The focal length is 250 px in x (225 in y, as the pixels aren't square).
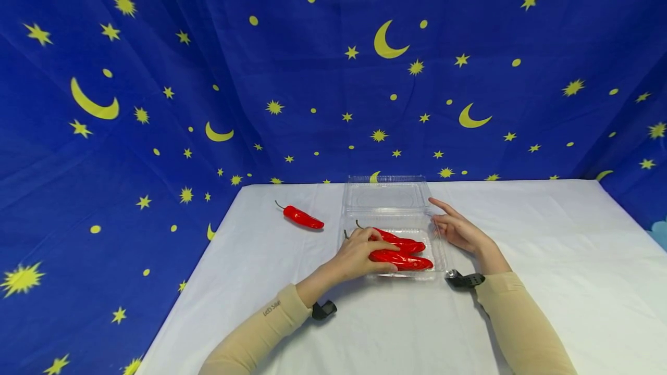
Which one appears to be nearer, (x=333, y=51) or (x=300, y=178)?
(x=333, y=51)

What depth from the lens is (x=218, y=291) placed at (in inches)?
20.89

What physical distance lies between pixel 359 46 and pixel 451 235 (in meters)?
0.48

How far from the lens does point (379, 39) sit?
47.0 centimetres

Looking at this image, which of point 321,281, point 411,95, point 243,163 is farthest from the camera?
point 243,163

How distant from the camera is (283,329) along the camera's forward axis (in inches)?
15.34

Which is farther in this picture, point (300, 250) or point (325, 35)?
point (300, 250)

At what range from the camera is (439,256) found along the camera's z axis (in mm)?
534

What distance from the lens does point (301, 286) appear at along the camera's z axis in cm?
41.5

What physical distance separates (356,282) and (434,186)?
37.4 cm

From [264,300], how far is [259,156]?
0.41 meters

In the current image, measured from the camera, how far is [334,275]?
16.57 inches

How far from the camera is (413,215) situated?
2.069 feet

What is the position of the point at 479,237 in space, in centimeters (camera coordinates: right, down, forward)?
(28.5, 10.9, 48.8)

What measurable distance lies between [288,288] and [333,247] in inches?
7.55

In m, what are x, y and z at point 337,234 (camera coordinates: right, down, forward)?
(0.004, 0.130, 0.614)

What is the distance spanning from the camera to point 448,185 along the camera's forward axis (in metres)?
0.69

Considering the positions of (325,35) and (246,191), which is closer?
(325,35)

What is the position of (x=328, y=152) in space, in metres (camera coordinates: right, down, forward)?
(-0.018, -0.107, 0.682)

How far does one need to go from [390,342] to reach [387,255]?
16.2cm

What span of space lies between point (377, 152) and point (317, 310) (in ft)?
1.47

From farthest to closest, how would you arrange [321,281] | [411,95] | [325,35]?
1. [411,95]
2. [325,35]
3. [321,281]

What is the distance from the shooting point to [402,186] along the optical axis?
28.13 inches
